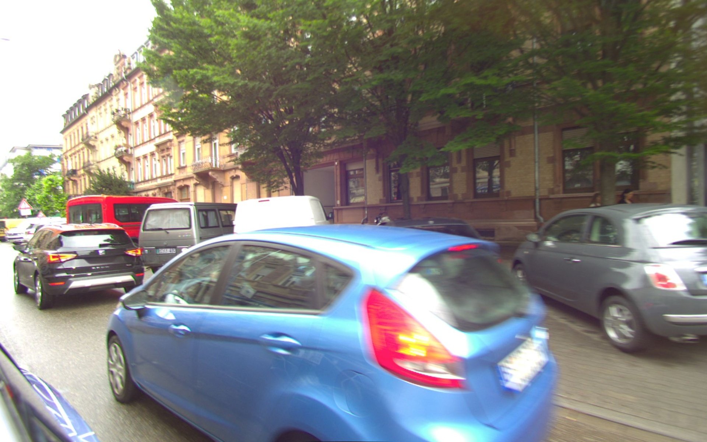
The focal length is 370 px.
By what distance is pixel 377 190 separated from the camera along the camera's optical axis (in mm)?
16747

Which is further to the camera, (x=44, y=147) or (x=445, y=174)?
(x=44, y=147)

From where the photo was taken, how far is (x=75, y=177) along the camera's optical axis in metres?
53.9

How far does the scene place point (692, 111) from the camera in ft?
23.0

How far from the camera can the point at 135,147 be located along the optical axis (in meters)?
37.5

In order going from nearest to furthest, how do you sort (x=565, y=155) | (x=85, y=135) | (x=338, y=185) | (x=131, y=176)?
(x=565, y=155) → (x=338, y=185) → (x=131, y=176) → (x=85, y=135)

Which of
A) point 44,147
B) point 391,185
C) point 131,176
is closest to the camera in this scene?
point 391,185

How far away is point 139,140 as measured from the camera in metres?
37.0

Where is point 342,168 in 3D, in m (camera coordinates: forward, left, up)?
(18.50, 0.26, 2.53)

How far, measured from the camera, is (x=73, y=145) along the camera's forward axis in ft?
181

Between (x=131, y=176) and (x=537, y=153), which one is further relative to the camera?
(x=131, y=176)

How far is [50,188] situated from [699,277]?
6258cm

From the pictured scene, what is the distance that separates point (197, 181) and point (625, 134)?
2591 centimetres

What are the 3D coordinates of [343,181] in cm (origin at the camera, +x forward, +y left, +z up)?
(1849, 26, 188)

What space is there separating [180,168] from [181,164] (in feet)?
2.60

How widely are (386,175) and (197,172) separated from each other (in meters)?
16.1

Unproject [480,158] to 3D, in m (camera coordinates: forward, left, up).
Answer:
(13.70, -4.95, 2.24)

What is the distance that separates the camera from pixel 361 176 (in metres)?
17.9

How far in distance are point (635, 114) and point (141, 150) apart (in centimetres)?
3990

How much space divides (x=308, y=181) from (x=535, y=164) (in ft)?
40.5

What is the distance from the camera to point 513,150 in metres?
12.7

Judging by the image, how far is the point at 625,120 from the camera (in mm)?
6824

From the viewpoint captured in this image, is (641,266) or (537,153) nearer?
(641,266)
